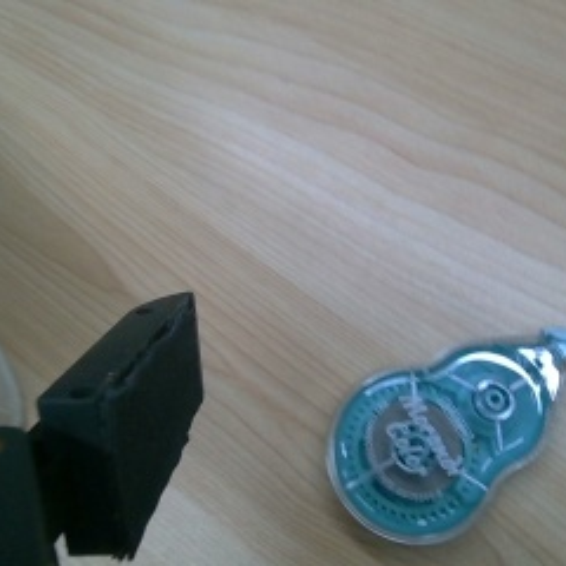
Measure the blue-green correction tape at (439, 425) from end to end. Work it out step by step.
Physical size ≈ 6.9 cm
Edges: (333, 485), (547, 411)
Size in pixels = sqrt((547 - 333)^2 + (485 - 411)^2) = 226 px
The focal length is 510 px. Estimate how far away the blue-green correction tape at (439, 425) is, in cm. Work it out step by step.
Distance from the camera = focal length * physical size / size in pixels = 510 * 6.9 / 226 = 15.6 cm
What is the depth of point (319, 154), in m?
0.21
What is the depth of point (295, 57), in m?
0.23
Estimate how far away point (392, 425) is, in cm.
15.0
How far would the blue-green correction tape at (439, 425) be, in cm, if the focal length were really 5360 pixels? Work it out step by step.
Distance from the camera = focal length * physical size / size in pixels = 5360 * 6.9 / 226 = 163.6 cm
